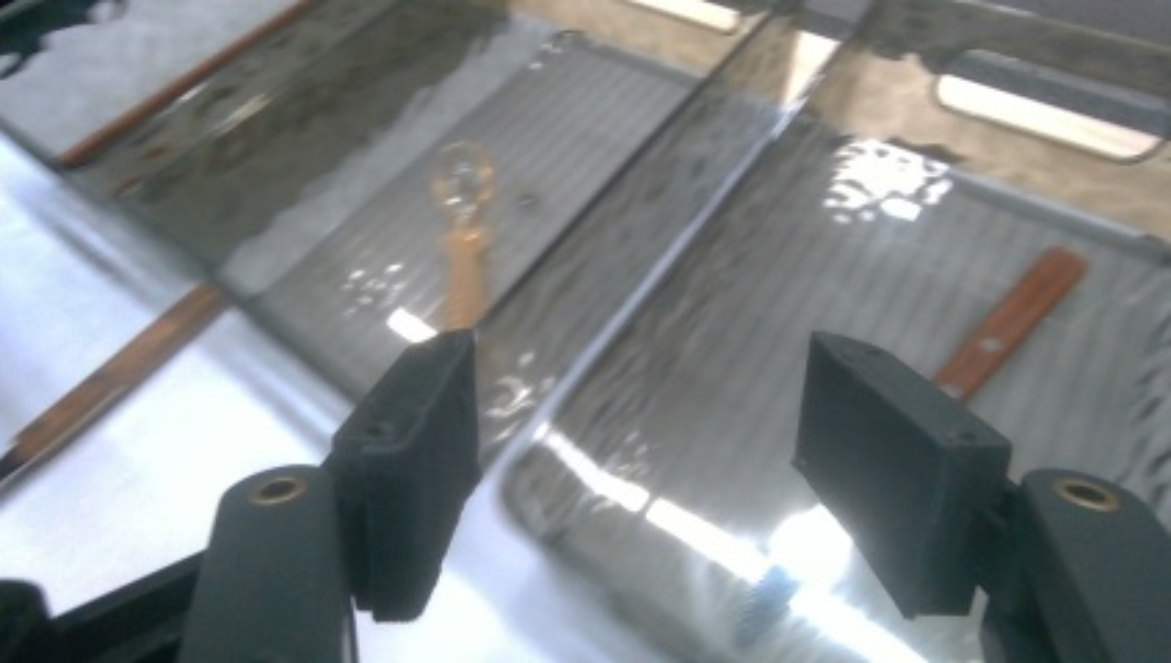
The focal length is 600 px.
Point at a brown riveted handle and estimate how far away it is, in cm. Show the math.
Pixel: (1012, 321)
Opposite edges: (996, 307), (1028, 336)
Span in the image = √((1028 - 996)² + (336 - 307)²) = 43 px
Real span ≈ 1.6 cm
Distance from the camera = focal length × real span / span in the image = 600 × 1.6 / 43 = 22.3 cm
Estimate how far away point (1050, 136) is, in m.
0.249
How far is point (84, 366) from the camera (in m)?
0.278
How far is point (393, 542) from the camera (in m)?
0.067
